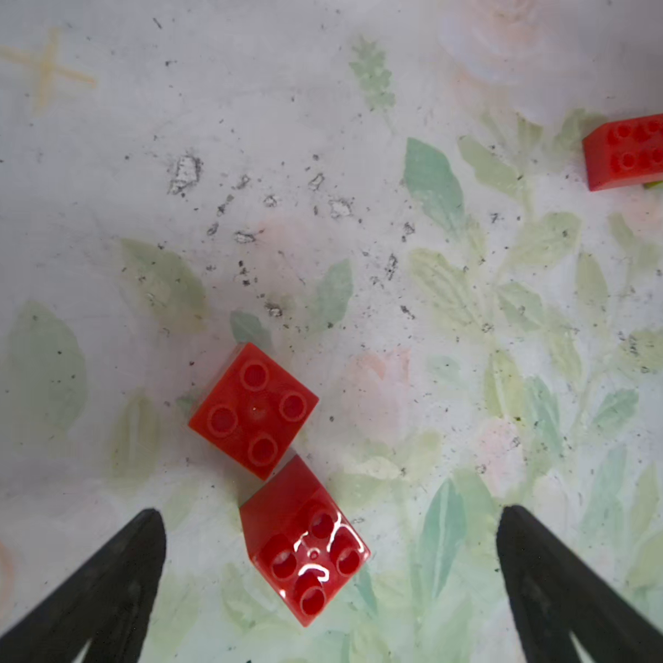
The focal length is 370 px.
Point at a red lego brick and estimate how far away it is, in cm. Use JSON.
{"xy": [305, 546], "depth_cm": 12.7}
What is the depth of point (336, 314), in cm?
17.5
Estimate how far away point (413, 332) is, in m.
0.19
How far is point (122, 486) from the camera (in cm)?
14.3
